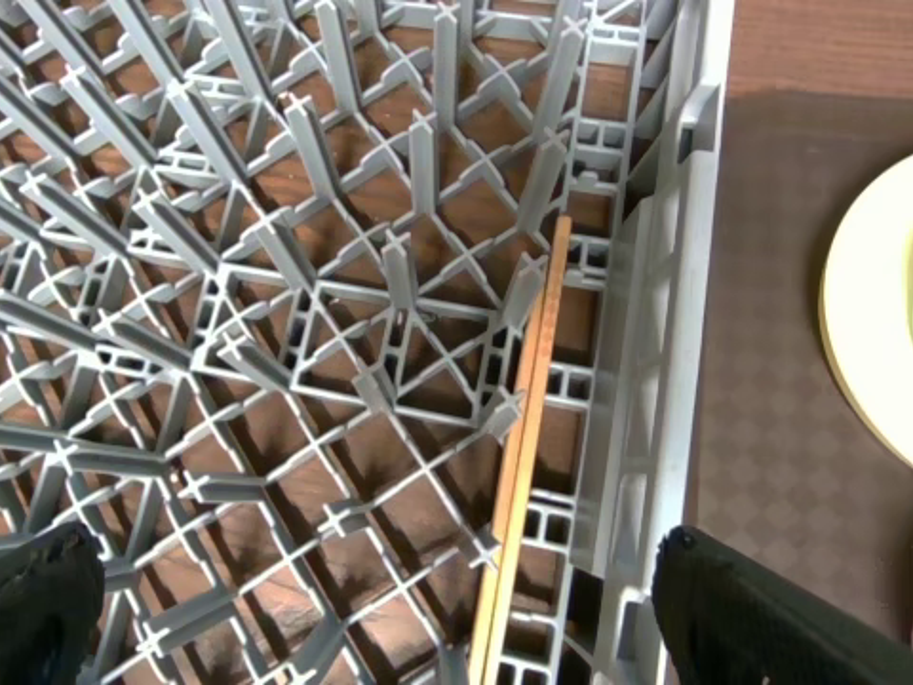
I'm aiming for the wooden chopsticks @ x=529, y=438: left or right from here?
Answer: It's right for the wooden chopsticks @ x=529, y=438.
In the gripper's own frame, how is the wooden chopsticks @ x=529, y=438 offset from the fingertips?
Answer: You'd move 7.3 cm to the right, 9.1 cm down and 16.3 cm forward.
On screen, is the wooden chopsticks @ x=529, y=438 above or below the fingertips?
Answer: In the photo, the wooden chopsticks @ x=529, y=438 is above the fingertips.
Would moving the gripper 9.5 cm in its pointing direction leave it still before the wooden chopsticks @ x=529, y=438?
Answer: Yes
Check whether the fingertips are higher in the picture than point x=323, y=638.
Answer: Yes.
